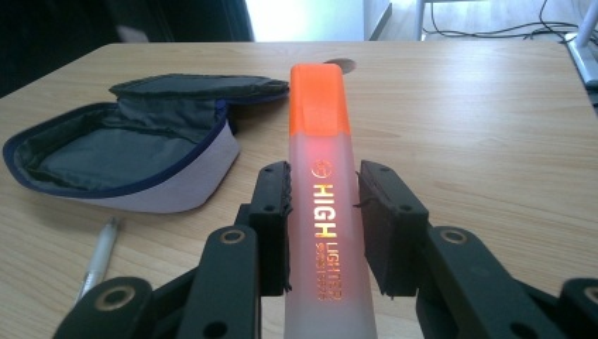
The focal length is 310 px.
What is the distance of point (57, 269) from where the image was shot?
0.753 feet

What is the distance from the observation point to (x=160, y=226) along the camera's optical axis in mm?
244

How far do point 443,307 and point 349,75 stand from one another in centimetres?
34.6

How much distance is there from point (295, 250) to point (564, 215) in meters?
0.205

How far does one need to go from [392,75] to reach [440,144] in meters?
0.134

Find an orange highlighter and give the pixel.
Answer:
[325,212]

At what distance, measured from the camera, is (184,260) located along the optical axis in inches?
8.52

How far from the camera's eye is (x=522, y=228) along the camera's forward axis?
0.636ft

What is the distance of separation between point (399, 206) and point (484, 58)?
1.203 ft

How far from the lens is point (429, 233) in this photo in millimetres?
71

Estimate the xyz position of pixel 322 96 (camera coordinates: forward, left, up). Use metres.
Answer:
(0.133, -0.010, 0.031)

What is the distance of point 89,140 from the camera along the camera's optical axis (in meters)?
0.344

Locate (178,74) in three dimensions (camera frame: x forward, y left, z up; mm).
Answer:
(437, 172, 136)

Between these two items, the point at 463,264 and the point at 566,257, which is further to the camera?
the point at 566,257

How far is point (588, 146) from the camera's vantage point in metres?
0.235

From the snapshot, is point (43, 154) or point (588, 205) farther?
point (43, 154)

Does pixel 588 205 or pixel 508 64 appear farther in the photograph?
pixel 508 64

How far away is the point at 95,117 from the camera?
360 millimetres
